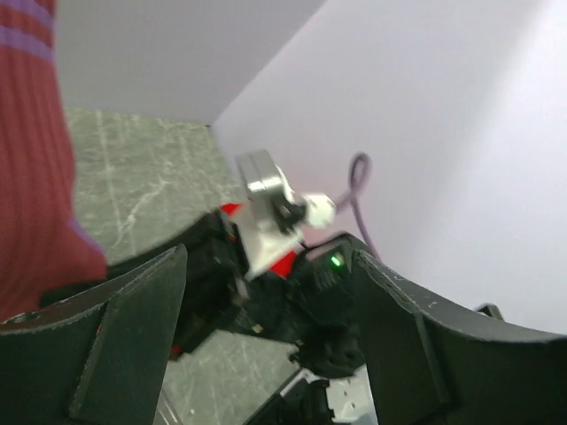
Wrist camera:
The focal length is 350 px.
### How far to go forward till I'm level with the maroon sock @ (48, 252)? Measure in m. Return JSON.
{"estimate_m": 0.031}

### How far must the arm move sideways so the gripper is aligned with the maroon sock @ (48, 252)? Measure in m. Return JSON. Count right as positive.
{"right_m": -0.136}

